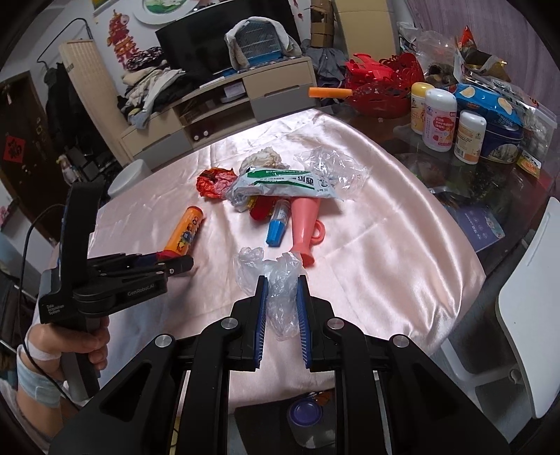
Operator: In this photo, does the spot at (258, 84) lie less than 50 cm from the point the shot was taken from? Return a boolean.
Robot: false
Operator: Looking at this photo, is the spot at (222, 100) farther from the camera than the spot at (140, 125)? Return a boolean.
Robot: true
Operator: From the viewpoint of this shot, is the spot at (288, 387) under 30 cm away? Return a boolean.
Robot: true
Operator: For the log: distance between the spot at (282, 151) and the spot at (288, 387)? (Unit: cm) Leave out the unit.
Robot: 35.7
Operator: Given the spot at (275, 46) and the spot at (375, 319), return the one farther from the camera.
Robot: spot at (275, 46)
